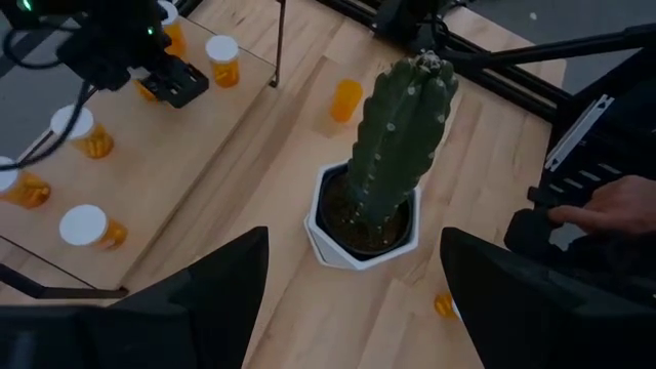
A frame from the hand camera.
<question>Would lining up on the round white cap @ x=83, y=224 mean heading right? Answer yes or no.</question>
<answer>no</answer>
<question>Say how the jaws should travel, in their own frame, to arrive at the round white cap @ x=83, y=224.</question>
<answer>0.277 m left; 0.103 m down; 0.221 m forward</answer>
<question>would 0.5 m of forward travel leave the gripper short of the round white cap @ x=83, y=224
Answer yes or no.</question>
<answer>no</answer>
